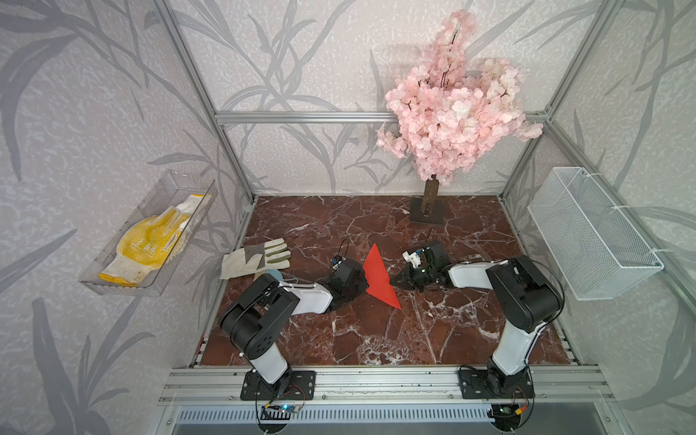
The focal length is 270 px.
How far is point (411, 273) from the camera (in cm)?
86.0
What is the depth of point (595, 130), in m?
0.791
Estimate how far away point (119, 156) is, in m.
0.618
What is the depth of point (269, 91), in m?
0.910
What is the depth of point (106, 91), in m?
0.586
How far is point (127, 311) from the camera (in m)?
0.637
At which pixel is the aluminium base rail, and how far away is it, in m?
(185, 386), 0.769 m
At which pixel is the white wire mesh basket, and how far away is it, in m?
(602, 257), 0.623 m
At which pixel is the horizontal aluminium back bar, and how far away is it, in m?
(224, 118), 0.954 m
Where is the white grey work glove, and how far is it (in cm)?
(273, 255), 101.9 cm
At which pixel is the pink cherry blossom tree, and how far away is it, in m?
(451, 115), 0.610 m
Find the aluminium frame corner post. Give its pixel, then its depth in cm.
(168, 6), 71.8 cm
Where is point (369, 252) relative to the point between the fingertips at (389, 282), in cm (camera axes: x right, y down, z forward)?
-6.8, -9.2, 10.4
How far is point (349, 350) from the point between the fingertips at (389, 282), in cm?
24.8
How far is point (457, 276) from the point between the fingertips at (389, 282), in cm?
28.5
